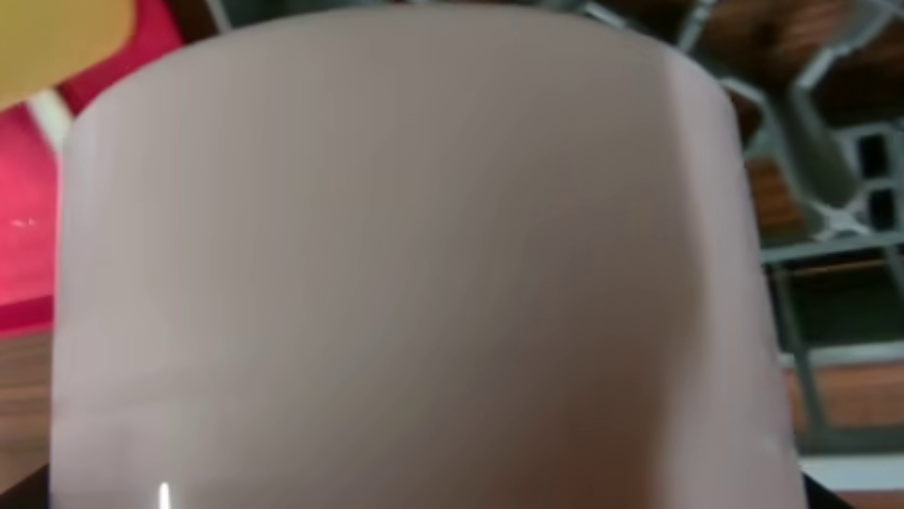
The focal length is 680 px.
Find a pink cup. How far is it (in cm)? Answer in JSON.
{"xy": [418, 281], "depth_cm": 5.3}
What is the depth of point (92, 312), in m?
0.063
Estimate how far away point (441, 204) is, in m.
0.054
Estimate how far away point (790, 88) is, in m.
0.201
